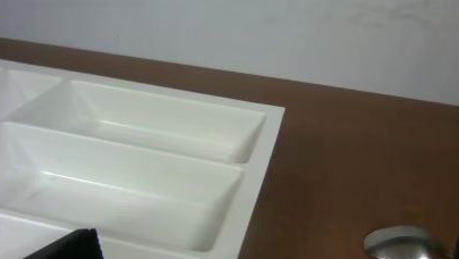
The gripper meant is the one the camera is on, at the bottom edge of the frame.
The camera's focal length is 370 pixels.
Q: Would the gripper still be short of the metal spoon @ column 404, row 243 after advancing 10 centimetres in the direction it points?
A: Yes
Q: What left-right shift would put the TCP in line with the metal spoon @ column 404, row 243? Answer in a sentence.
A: I'd say 11.6 centimetres to the right.
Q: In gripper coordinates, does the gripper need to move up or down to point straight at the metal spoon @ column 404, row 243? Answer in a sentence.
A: Shift down.
